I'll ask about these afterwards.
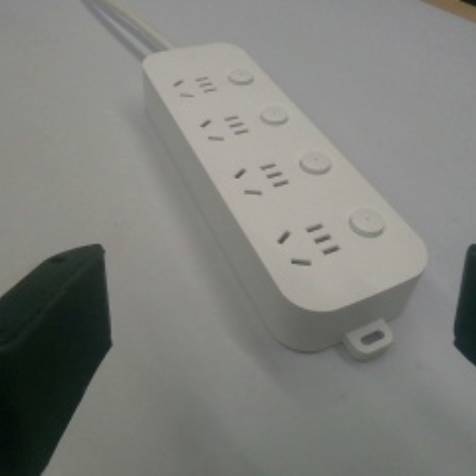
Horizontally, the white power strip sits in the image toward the right.
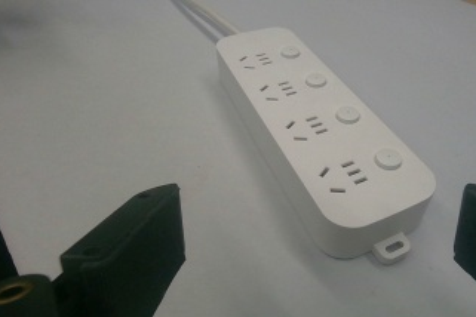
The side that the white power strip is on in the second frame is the right.
